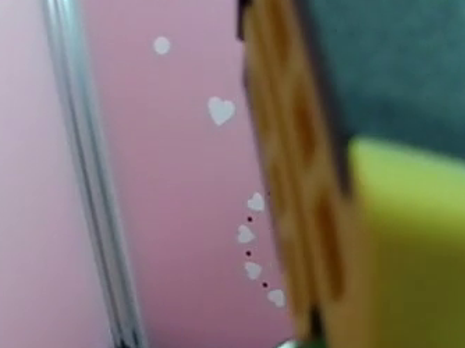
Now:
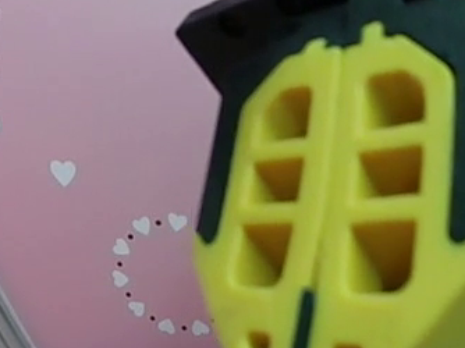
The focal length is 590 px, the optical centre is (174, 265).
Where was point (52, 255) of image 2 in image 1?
[183, 192]
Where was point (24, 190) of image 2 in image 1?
[175, 118]
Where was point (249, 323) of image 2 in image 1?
moved
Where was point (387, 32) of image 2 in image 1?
moved
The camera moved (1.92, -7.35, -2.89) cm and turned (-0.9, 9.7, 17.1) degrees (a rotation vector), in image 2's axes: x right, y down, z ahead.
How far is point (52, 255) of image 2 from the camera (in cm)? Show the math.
In image 1: (183, 192)
Lens distortion: small
Without the rotation = (183, 192) rotated by (0.9, -9.7, -17.1) degrees = (60, 197)
Parallax in y = 197 - 255 = -58 px
Pixels from centre = 197 - 265 = -68 px
Depth = (focal length × move down - pixels from centre × move ahead) / parallax = (590 × (-7.35) - (-68) × (-2.89)) / (-58) = (-4336.5 - 196.52) / (-58) = -4533.02 / (-58) = 78.2 cm
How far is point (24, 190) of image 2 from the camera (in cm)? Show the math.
In image 1: (175, 118)
Lens distortion: too large to triangulate
Estimated depth ≈ 74.1 cm
